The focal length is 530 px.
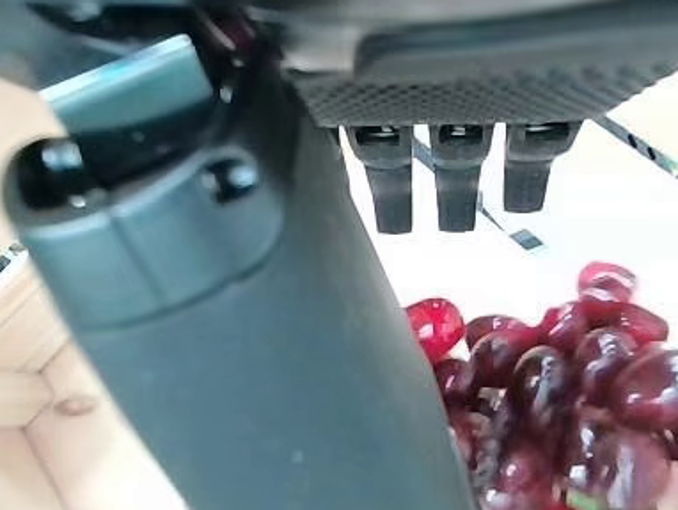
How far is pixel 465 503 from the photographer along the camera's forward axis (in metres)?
0.085

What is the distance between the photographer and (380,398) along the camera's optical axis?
6.5 centimetres

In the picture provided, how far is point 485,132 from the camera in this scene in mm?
128

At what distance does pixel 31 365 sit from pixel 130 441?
7.3 centimetres

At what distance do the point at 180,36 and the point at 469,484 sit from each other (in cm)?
8.0

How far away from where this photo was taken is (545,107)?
0.078m

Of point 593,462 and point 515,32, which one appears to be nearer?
point 515,32

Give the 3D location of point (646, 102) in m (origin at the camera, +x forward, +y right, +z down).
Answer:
(0.221, 0.132, -0.066)

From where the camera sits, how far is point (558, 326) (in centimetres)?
14.7

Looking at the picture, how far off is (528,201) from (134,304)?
124 mm

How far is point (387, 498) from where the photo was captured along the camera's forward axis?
7.0cm

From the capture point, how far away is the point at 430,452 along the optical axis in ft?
0.241

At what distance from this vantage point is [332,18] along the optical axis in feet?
0.171

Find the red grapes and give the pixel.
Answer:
(609, 384)

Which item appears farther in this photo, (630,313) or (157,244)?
(630,313)

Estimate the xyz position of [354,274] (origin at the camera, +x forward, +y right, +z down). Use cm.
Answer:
(6.2, 0.2, 0.2)
